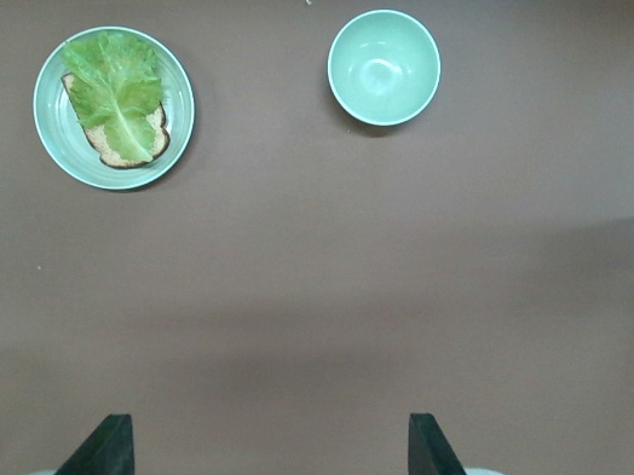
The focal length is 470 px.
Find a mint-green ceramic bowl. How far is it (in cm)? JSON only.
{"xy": [385, 57], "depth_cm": 59.0}
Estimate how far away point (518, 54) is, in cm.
60.6
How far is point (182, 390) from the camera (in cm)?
64.0
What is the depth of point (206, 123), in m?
0.606
